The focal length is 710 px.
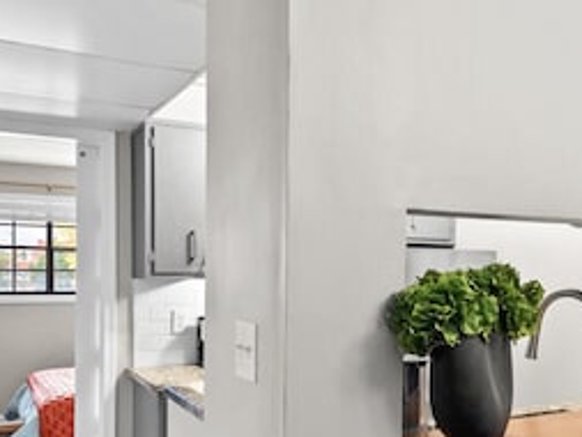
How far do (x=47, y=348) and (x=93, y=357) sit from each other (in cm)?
320

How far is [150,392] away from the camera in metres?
3.35

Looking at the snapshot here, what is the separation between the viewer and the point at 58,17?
7.40 feet

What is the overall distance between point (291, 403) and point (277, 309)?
170 mm

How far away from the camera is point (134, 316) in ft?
12.2

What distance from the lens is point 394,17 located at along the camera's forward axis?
1.37m

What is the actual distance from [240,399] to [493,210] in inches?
25.7

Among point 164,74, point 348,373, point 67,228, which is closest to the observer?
point 348,373

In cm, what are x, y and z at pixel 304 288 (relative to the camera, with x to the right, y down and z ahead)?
(3, 13, 126)

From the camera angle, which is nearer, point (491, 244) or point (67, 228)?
point (491, 244)

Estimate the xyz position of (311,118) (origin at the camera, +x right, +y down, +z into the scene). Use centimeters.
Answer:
(4, -17, 128)

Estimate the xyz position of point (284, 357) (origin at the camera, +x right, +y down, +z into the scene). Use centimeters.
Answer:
(-1, 25, 124)

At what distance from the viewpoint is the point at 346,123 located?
1.31 metres

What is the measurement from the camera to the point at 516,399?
2.29 metres

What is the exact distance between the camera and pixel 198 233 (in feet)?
11.8

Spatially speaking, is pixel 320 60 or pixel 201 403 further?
pixel 201 403

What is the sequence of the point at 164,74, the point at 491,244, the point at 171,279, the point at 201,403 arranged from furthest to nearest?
1. the point at 171,279
2. the point at 164,74
3. the point at 491,244
4. the point at 201,403

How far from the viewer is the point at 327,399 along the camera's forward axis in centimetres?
126

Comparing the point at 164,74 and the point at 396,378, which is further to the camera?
the point at 164,74

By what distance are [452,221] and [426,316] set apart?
1.02 metres

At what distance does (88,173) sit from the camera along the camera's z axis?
3.86m

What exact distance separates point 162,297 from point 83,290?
419 mm

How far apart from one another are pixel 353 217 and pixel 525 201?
420mm
